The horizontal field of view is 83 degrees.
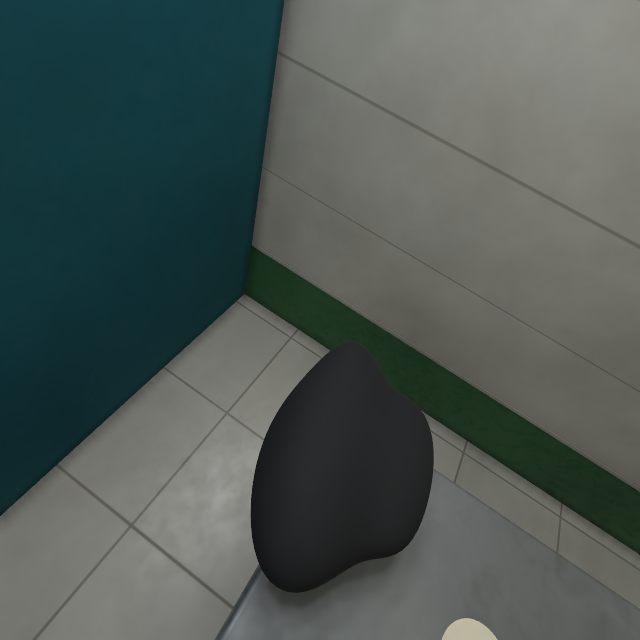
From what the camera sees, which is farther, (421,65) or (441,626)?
(421,65)

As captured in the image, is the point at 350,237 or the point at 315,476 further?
the point at 350,237

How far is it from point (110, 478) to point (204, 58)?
1089 millimetres

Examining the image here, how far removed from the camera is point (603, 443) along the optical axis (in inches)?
42.71

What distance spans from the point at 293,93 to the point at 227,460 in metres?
1.066

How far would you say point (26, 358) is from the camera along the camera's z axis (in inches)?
28.22

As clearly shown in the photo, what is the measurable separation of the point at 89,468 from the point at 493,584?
1.065 meters

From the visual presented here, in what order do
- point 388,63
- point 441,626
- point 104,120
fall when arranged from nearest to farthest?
point 441,626, point 104,120, point 388,63

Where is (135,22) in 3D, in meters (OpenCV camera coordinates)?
(-0.275, -0.444, 0.538)

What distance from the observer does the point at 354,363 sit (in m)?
0.484

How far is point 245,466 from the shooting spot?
115.1 centimetres

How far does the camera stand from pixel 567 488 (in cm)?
128.3

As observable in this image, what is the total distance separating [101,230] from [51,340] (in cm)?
25.8

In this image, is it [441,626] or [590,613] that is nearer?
[441,626]

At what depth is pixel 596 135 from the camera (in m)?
0.658

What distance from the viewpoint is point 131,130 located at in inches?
24.95

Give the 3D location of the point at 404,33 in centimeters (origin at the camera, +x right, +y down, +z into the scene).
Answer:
(16.6, -56.2, 70.7)

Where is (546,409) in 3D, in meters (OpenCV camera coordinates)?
(0.700, 0.277, 1.114)

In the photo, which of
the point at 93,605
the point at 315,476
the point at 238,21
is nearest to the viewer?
the point at 315,476

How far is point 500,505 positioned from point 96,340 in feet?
4.579

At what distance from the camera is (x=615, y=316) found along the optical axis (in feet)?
2.751

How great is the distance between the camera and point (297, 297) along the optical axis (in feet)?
4.537

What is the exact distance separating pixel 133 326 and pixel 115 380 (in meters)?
0.197
